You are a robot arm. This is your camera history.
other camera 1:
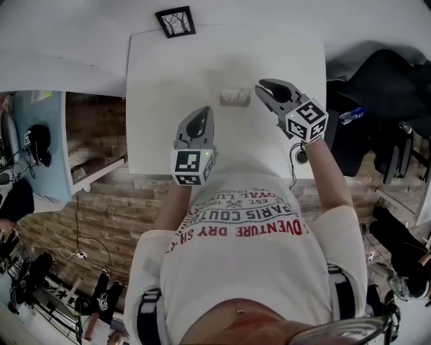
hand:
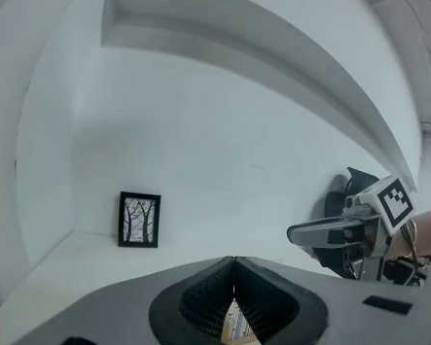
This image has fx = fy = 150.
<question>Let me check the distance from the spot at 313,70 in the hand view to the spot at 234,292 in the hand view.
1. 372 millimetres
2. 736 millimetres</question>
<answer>2. 736 millimetres</answer>
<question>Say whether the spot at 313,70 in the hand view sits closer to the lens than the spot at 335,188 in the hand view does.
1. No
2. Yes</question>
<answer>2. Yes</answer>
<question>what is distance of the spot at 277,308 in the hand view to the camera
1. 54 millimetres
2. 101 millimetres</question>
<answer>1. 54 millimetres</answer>
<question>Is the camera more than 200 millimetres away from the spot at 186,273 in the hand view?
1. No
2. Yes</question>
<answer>1. No</answer>
